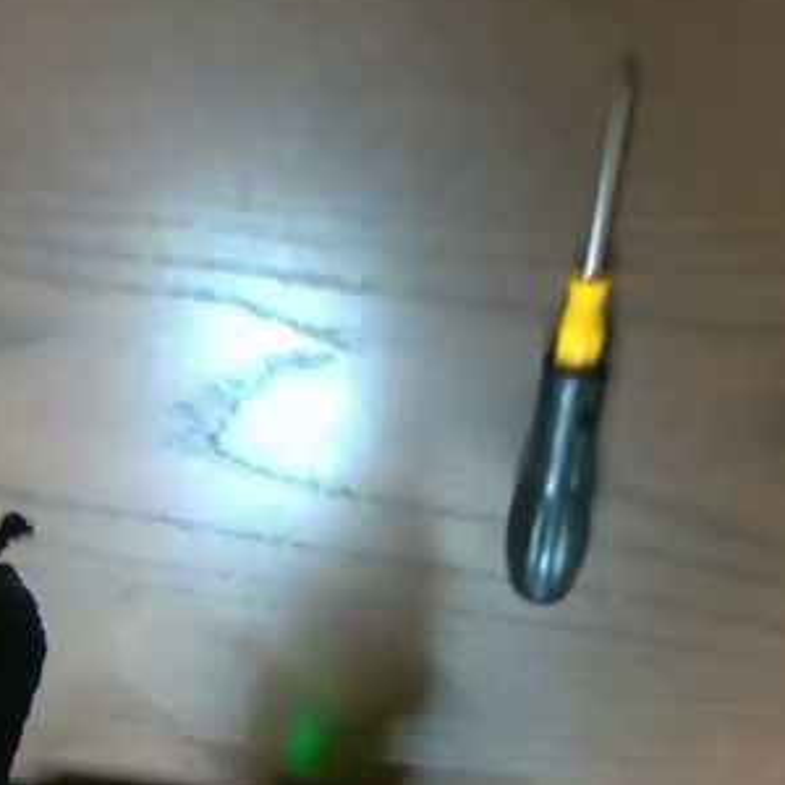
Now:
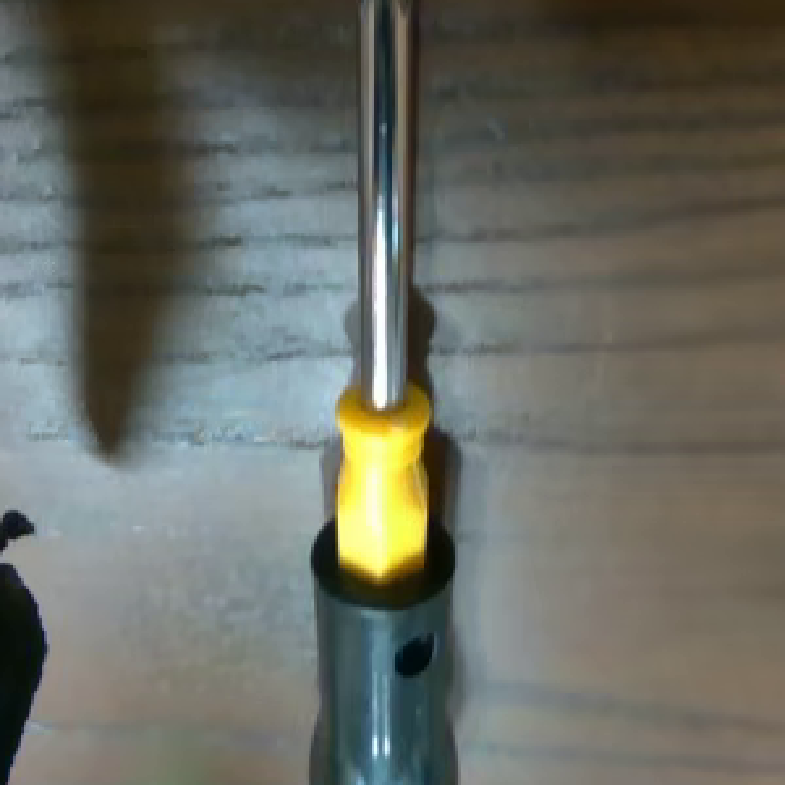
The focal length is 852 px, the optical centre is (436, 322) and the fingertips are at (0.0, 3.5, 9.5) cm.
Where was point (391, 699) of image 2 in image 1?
[566, 435]
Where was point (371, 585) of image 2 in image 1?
[572, 367]
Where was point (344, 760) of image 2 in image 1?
[539, 468]
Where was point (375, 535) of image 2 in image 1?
[577, 341]
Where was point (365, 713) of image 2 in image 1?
[555, 443]
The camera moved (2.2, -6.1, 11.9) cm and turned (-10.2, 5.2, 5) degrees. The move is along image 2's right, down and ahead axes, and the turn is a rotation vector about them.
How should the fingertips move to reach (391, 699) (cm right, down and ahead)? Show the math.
In image 1: (566, 435)
Lens distortion: small
Corrected for the turn = (566, 435) rotated by (10.2, -5.2, -5) degrees = (490, 274)
Disparity in y = 274 - 699 = -425 px
Pixels from centre = 274 - 322 = -48 px
Depth = (focal length * move down - pixels from centre * move ahead) / disparity = (852 * (-6.1) - (-48) * 11.9) / (-425) = (-5197.2 - (-571.2)) / (-425) = -4626 / (-425) = 10.9 cm
Right of the camera = (x - centre x) * depth / focal length = (391 - 436) * 10.9 / 852 = -0.6 cm
Down from the camera = (y - centre y) * depth / focal length = (699 - 322) * 10.9 / 852 = 4.8 cm
From the fingertips = (right, down, depth) - fingertips = (-0.6, 4.8, 10.9) - (0.0, 3.5, 9.5) = (-0.6, 1.3, 1.4) cm
Is that point where the fingertips would close? no
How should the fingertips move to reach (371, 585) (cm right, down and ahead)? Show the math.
In image 1: (572, 367)
Lens distortion: small
Corrected for the turn = (572, 367) rotated by (10.2, -5.2, -5) degrees = (491, 206)
Disparity in y = 206 - 585 = -379 px
Pixels from centre = 206 - 322 = -116 px
Depth = (focal length * move down - pixels from centre * move ahead) / disparity = (852 * (-6.1) - (-116) * 11.9) / (-379) = (-5197.2 - (-1380.4)) / (-379) = -3816.8 / (-379) = 10.1 cm
Right of the camera = (x - centre x) * depth / focal length = (371 - 436) * 10.1 / 852 = -0.8 cm
Down from the camera = (y - centre y) * depth / focal length = (585 - 322) * 10.1 / 852 = 3.1 cm
From the fingertips = (right, down, depth) - fingertips = (-0.8, 3.1, 10.1) - (0.0, 3.5, 9.5) = (-0.8, -0.4, 0.6) cm
Is that point where the fingertips would close? maybe
